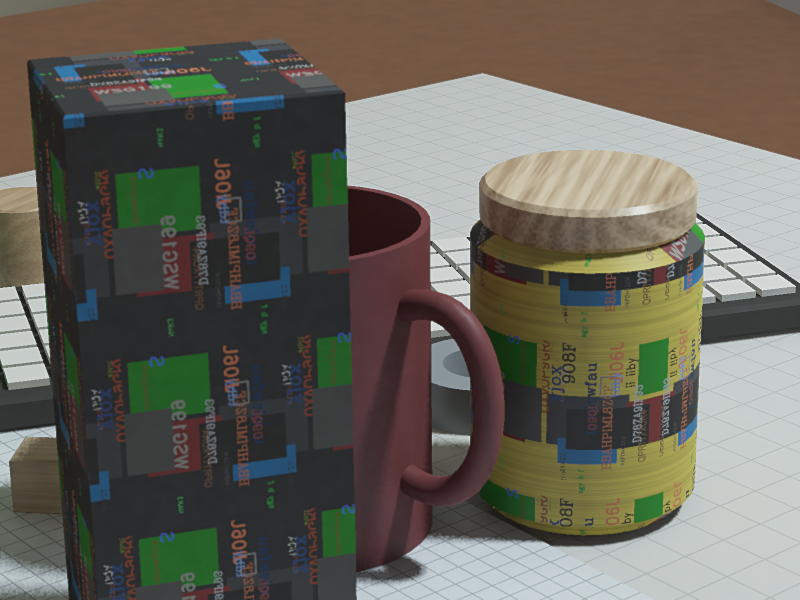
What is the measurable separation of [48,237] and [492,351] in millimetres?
149

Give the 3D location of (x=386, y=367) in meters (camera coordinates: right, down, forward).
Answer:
(-0.004, 0.022, 0.657)

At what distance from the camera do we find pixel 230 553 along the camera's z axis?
1.893 feet

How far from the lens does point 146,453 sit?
1.833ft

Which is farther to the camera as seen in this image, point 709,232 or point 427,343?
point 709,232

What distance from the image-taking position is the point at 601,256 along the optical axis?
26.05 inches

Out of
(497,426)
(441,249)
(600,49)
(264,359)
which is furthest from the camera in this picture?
(600,49)

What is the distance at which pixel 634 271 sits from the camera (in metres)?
0.661

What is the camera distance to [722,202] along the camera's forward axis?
1.055m

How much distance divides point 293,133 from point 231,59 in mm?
46

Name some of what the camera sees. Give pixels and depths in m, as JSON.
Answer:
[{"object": "cube", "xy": [36, 476], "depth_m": 0.714}]

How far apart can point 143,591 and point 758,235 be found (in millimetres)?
511

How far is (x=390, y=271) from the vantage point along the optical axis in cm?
64.7

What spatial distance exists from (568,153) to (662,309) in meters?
0.078

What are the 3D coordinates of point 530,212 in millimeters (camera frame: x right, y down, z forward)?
(43, -29, 662)

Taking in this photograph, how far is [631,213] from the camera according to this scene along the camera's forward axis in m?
0.658

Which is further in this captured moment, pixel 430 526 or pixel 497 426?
pixel 430 526

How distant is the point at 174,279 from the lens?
1.786 ft
